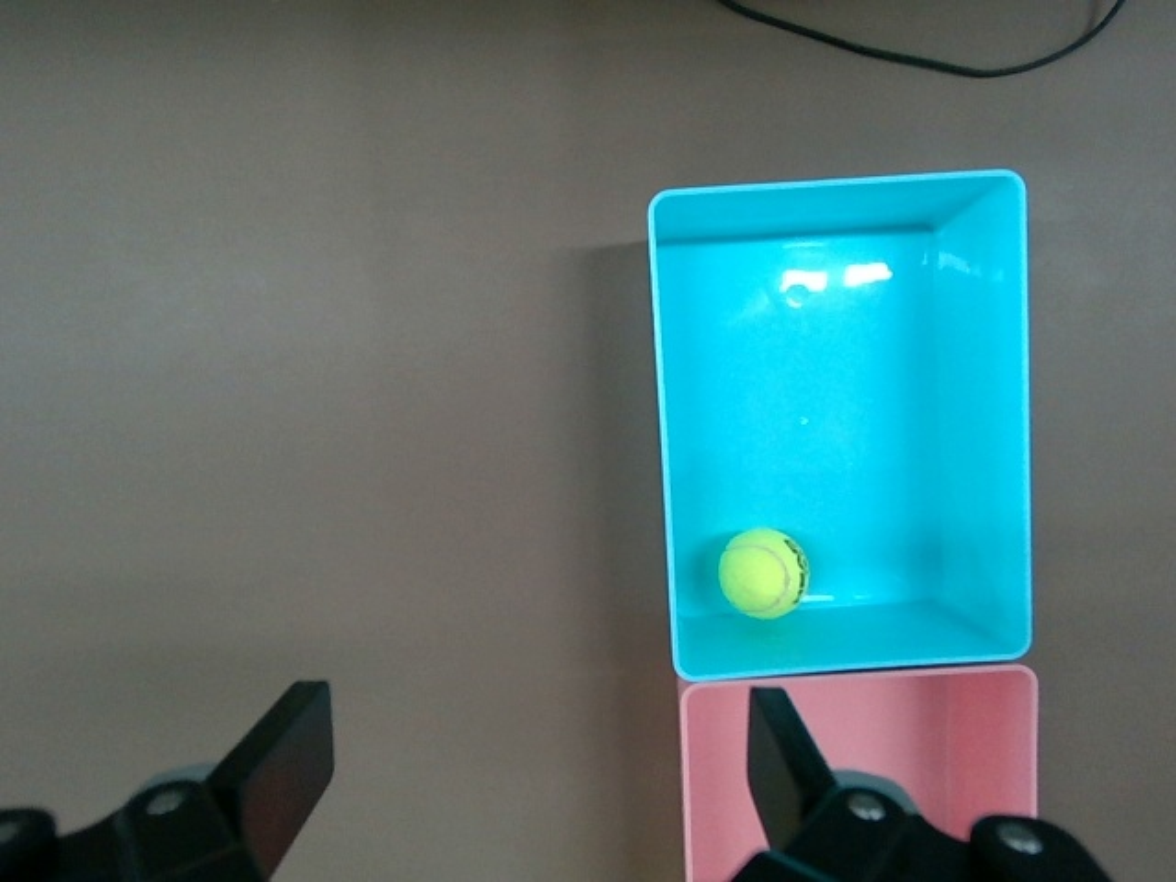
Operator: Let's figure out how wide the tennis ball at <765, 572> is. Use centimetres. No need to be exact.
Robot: 6 centimetres
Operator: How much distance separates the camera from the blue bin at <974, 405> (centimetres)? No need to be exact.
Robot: 51 centimetres
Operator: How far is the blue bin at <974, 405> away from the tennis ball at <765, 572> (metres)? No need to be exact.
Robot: 0.19 metres
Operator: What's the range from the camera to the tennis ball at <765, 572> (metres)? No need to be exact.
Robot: 0.51 metres
